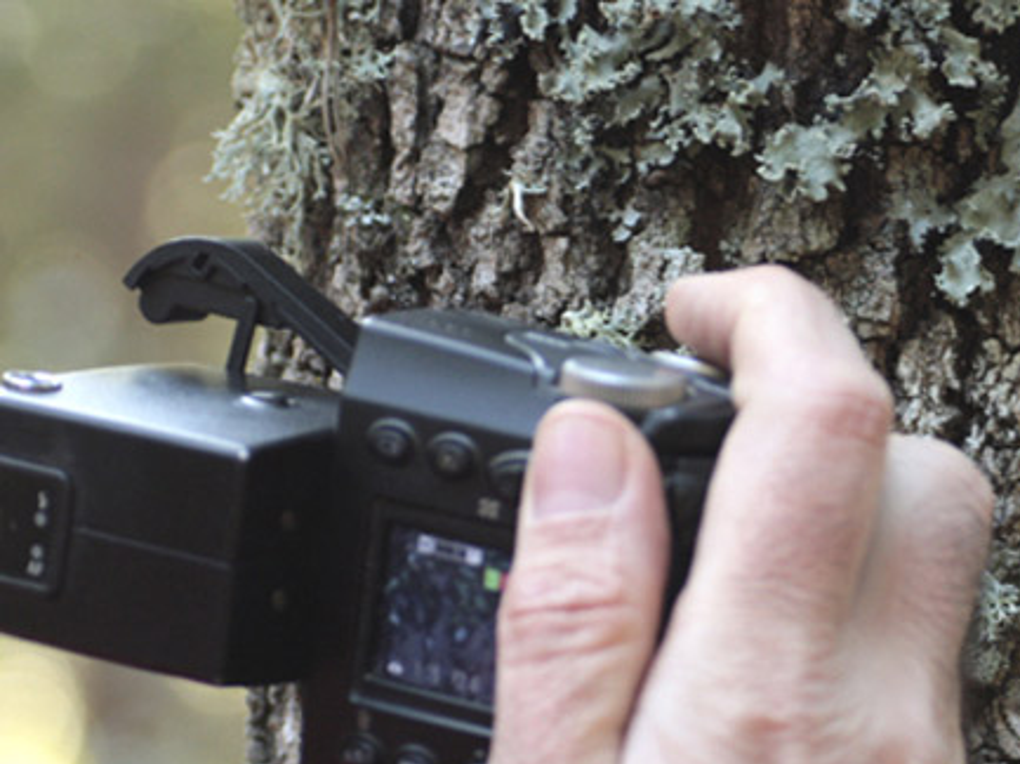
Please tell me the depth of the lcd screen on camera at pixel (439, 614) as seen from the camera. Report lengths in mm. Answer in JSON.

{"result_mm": 376}

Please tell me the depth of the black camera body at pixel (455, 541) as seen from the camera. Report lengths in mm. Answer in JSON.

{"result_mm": 373}

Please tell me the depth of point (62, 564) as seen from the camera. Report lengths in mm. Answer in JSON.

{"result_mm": 384}

